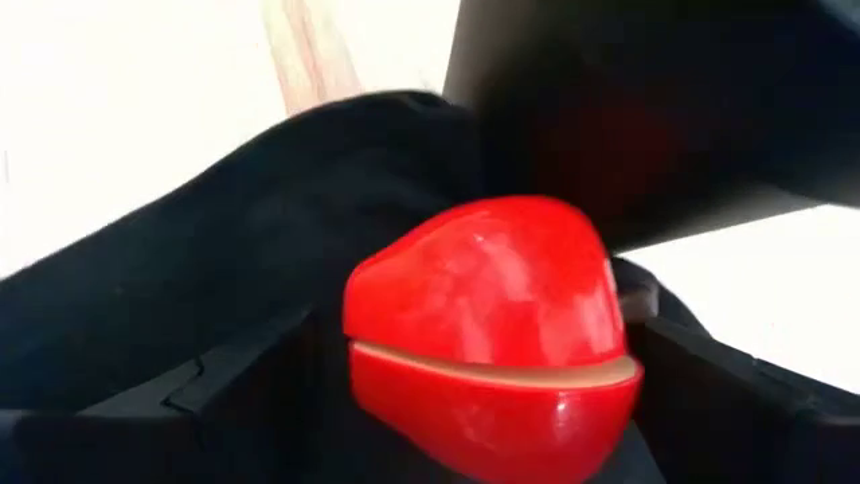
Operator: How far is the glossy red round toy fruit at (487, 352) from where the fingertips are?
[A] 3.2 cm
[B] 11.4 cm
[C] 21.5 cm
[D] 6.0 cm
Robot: [A] 3.2 cm
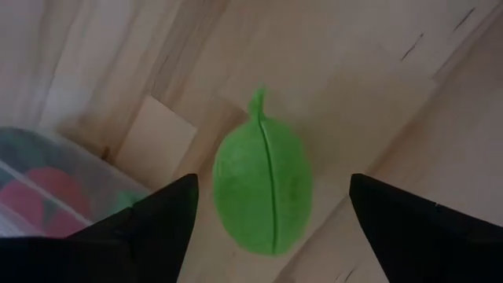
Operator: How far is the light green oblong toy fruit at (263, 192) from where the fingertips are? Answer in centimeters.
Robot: 1.0 cm.
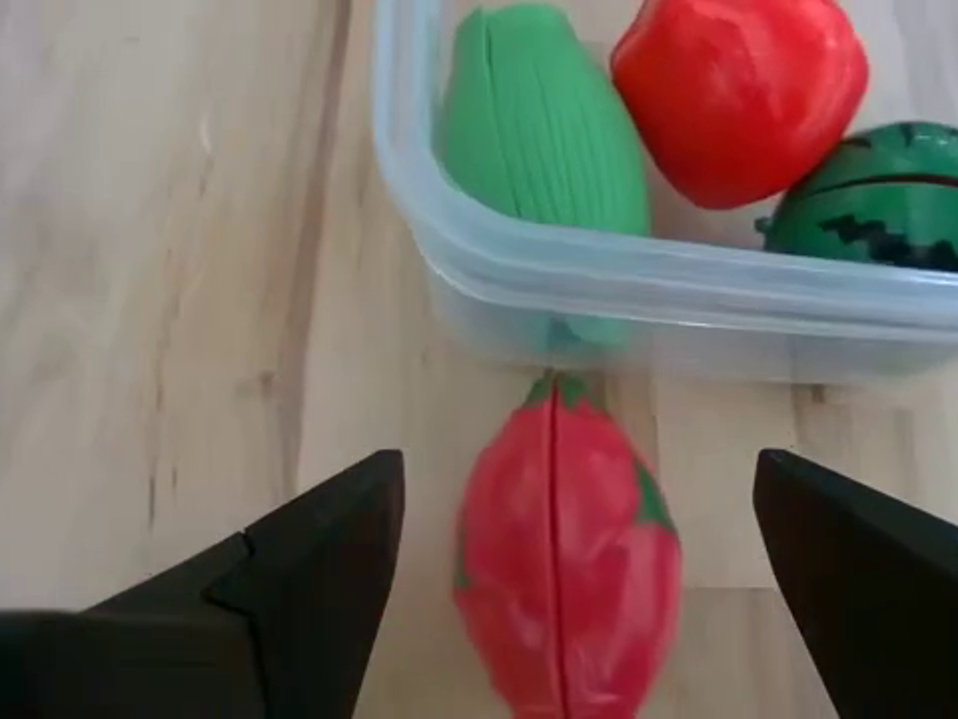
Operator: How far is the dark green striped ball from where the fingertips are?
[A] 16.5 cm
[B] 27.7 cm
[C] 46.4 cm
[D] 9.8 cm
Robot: [D] 9.8 cm
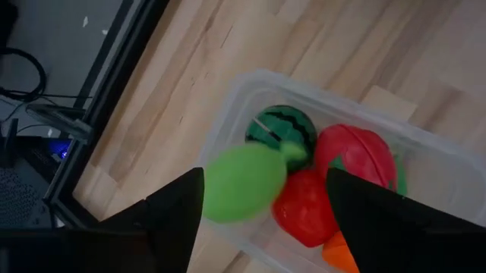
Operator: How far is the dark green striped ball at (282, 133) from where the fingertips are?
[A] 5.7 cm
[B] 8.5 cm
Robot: [B] 8.5 cm
